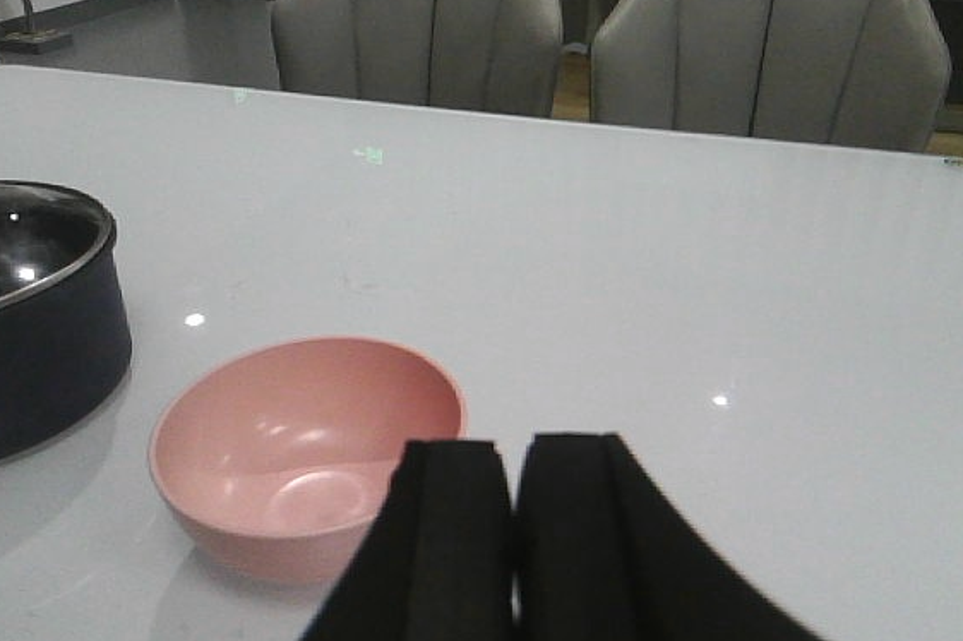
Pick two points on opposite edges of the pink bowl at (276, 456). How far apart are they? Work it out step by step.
True size ≈ 13.0 cm
Opposite edges: (202, 548), (384, 343)
Apparent size = √((384 - 202)² + (548 - 343)²) = 274 px
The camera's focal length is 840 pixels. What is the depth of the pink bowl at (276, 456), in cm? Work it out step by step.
Depth = focal length · true size / apparent size = 840 · 13.0 / 274 = 39.9 cm
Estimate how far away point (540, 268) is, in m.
0.614
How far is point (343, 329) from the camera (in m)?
0.538
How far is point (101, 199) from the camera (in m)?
0.709
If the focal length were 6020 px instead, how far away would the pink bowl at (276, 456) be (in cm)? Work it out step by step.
Depth = focal length · true size / apparent size = 6020 · 13.0 / 274 = 285.6 cm
